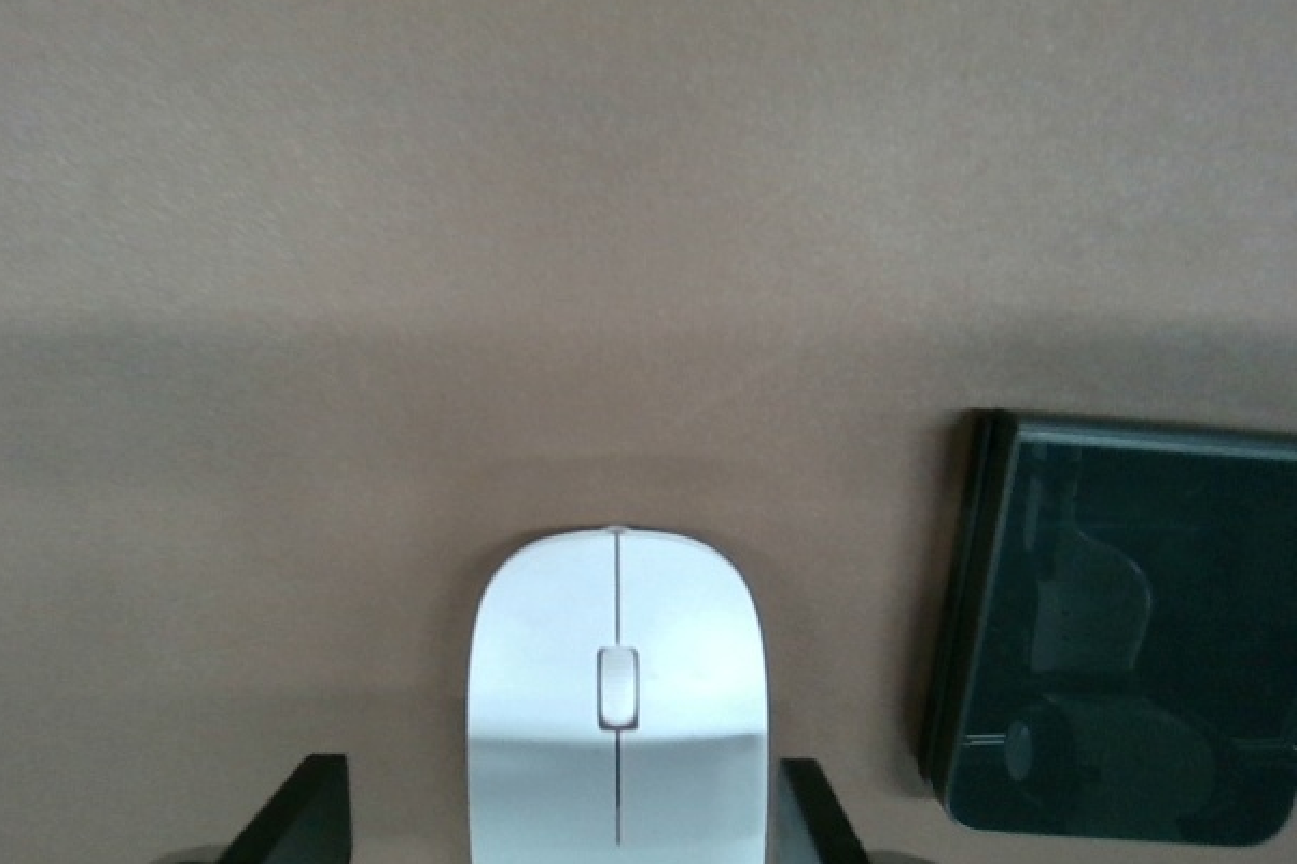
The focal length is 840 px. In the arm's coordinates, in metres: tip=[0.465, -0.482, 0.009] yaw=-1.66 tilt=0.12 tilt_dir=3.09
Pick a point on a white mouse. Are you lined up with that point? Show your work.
White mouse: at (612, 763)
Spot straight below the gripper: (561, 818)
Offset right in the image ≈ 0.010 m
Offset up in the image ≈ 0.016 m
Image right, in the arm's axes = (cos(yaw), sin(yaw)) = (cos(-1.66), sin(-1.66)) = (-0.089, -0.996)
Image up, in the arm's axes = (-sin(yaw), cos(yaw)) = (0.996, -0.089)
Move = offset right · image right + offset up · image up = 0.010 · (-0.089, -0.996) + 0.016 · (0.996, -0.089) = (0.015, -0.011) m
New position = tip + move = (0.465, -0.482) + (0.015, -0.011) = (0.480, -0.493) m
Length of the move = √(0.015² + (-0.011)²) = 0.019 m
Lined up (within 0.02 m)? 0.019 < 0.02, so yes
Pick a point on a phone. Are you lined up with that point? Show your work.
Phone: at (1114, 625)
Spot straight below the gripper: (561, 818)
Offset right in the image ≈ 0.104 m
Offset up in the image ≈ 0.038 m
Image right, in the arm's axes = (cos(yaw), sin(yaw)) = (cos(-1.66), sin(-1.66)) = (-0.089, -0.996)
Image up, in the arm's axes = (-sin(yaw), cos(yaw)) = (0.996, -0.089)
Move = offset right · image right + offset up · image up = 0.104 · (-0.089, -0.996) + 0.038 · (0.996, -0.089) = (0.029, -0.107) m
New position = tip + move = (0.465, -0.482) + (0.029, -0.107) = (0.494, -0.589) m
Length of the move = √(0.029² + (-0.107)²) = 0.111 m
Lined up (within 0.02 m)? 0.111 ≥ 0.02, so no
